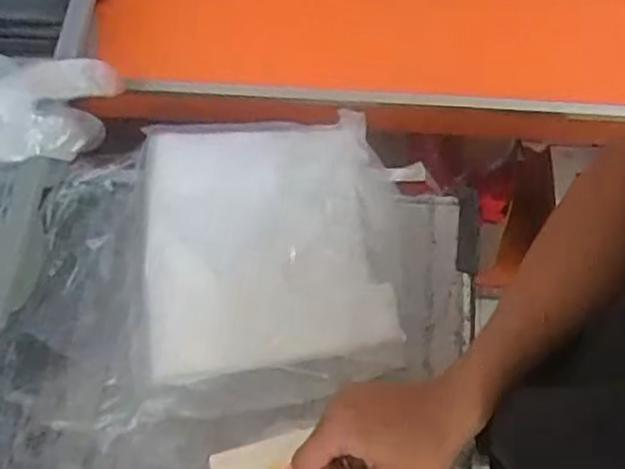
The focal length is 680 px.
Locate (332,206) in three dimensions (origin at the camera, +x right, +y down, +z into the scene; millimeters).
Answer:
(21, -28, 663)

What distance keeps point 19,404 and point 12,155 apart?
0.211m

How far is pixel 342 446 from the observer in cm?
46.4

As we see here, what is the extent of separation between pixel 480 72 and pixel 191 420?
68.9cm

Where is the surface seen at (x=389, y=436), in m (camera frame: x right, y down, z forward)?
(0.051, 0.126, 0.452)

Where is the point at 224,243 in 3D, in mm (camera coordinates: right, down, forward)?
(-76, 5, 651)

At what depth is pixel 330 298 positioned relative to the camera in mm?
644

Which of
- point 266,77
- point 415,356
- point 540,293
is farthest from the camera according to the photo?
point 266,77

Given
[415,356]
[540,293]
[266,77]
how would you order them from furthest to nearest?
1. [266,77]
2. [415,356]
3. [540,293]

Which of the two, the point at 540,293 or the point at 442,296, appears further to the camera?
the point at 442,296

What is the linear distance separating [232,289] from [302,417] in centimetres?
12.6

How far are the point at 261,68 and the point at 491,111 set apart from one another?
0.470 m

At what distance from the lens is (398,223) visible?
0.669 m

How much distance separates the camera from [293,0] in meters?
0.958

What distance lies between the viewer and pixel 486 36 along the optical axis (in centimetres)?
98.0

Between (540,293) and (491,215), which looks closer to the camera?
(540,293)

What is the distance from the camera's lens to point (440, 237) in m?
0.672

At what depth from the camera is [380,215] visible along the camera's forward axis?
663mm

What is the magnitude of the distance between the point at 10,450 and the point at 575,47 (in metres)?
0.856

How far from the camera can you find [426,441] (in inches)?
17.66

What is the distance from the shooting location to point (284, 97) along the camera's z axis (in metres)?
0.748

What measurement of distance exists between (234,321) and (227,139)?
18.9 cm

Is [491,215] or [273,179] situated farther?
[491,215]
